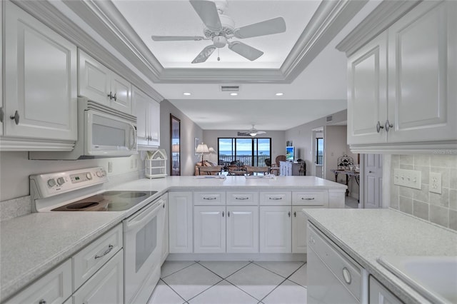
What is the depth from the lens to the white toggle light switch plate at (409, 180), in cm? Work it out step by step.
Edge pixels: (393, 177), (421, 180)
Real size across the line of sight: about 18.3 cm
Size in the image = sqrt((421 - 393)^2 + (180 - 177)^2) = 28 px
Focal length: about 210 px
Distance from the camera = focal length * real size / size in the image = 210 * 18.3 / 28 = 137.2 cm
